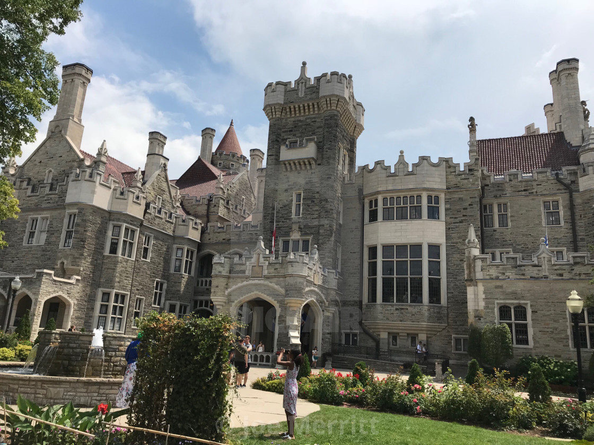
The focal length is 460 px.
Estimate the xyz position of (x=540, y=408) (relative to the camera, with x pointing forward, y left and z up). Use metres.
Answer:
(11.54, -6.14, -4.68)

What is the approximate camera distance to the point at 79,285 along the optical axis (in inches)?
937

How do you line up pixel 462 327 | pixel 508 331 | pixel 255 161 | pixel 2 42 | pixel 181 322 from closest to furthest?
1. pixel 181 322
2. pixel 2 42
3. pixel 508 331
4. pixel 462 327
5. pixel 255 161

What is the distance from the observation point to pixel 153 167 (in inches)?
1271

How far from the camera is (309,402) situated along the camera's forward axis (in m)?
13.3

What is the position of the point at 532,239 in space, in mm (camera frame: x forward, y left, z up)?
(26000, -13350, -948)

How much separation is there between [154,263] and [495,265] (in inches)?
769

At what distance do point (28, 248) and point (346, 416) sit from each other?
72.7ft

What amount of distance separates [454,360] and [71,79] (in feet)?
91.3

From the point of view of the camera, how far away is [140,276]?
27.3m

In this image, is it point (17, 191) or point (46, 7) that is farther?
point (17, 191)

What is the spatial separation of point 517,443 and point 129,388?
25.9 ft

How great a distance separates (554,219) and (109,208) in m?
25.1

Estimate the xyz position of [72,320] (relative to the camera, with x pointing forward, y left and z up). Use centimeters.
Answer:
(2322, 1136, -496)

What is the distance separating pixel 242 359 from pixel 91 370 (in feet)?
16.5

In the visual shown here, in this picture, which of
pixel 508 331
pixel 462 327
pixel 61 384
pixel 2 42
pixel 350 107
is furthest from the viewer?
pixel 350 107

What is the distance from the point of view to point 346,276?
28.2 m

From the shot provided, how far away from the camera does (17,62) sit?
13672mm

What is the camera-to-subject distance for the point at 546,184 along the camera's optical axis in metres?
26.3

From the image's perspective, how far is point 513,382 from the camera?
19.3 metres

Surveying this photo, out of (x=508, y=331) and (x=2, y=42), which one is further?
(x=508, y=331)

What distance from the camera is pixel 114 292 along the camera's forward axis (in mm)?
25141

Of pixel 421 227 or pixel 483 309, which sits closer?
pixel 483 309
